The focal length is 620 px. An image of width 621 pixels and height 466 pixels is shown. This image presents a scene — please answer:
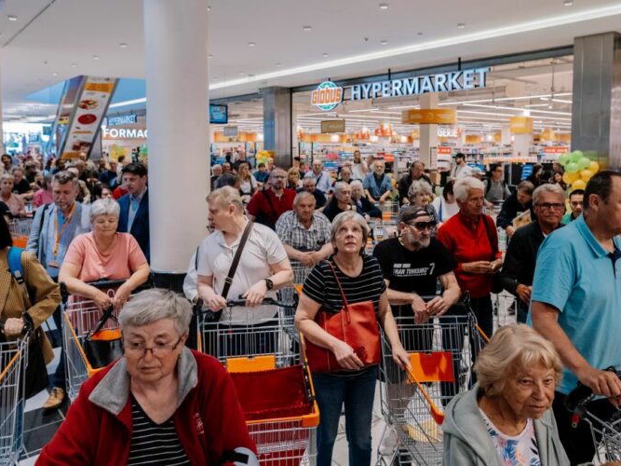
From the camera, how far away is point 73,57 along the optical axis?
15139 mm

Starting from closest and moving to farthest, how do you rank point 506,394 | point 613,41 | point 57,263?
point 506,394 → point 57,263 → point 613,41

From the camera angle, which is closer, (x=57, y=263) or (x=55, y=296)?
(x=55, y=296)

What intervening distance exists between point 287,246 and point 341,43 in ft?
27.6

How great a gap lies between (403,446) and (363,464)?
0.28 meters

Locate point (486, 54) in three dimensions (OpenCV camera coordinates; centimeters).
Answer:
(360, -365, 1254)

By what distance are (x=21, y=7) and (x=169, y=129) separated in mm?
6120

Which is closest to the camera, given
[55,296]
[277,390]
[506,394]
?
[506,394]

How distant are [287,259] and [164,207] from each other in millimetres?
2106

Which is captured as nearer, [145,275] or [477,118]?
[145,275]

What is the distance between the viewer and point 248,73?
58.0 ft

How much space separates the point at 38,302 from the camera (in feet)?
11.9

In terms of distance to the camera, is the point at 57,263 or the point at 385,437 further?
the point at 57,263

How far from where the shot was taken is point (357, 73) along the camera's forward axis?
15.6 m

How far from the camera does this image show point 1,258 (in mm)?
3568

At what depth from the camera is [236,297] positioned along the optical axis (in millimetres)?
3812

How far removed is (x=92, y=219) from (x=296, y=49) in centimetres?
1036

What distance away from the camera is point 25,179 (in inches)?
459

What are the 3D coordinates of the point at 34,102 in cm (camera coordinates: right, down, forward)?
(-1346, -639, 3033)

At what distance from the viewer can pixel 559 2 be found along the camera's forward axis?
9463mm

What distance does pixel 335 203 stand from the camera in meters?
6.91

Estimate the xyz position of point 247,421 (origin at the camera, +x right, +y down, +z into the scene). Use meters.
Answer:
(-0.27, 0.79, 2.59)

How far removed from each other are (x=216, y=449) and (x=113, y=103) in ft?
102
